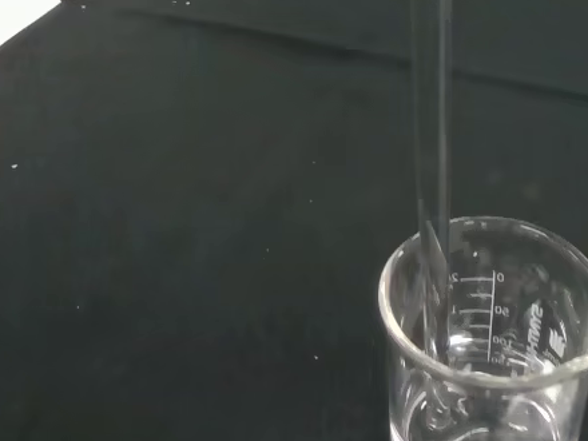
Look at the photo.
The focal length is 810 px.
the surface at (3, 151) camera range (centimeters)	48.8
depth reading for the surface at (392, 203) (centimeters)	42.1
depth to the surface at (163, 309) (centimeters)	38.5
